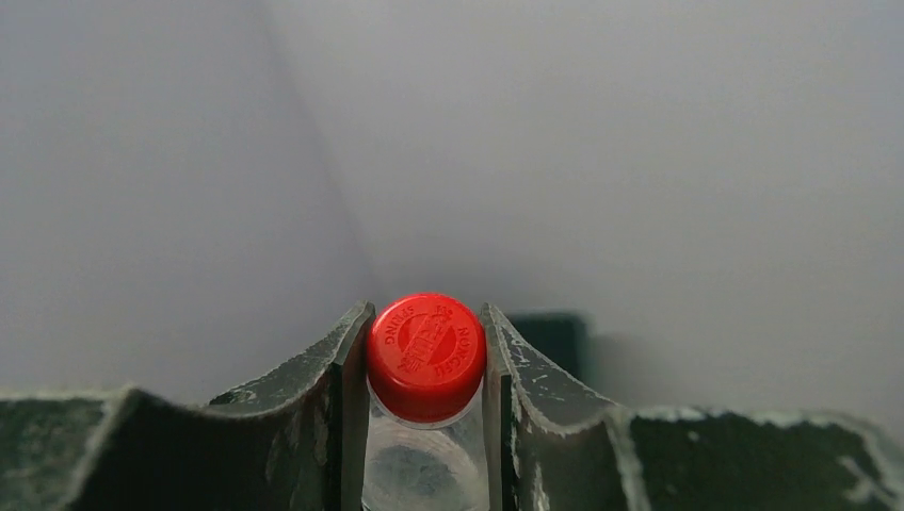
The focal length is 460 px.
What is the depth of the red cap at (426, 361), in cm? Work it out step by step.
True size ≈ 3.3 cm
Endpoints: (426, 293), (426, 422)
Size in pixels = 422 - 293 = 129 px
Distance = focal length × true size / size in pixels = 460 × 3.3 / 129 = 11.8 cm
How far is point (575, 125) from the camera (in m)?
0.462
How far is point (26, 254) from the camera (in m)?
0.284
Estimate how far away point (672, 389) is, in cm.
59.6
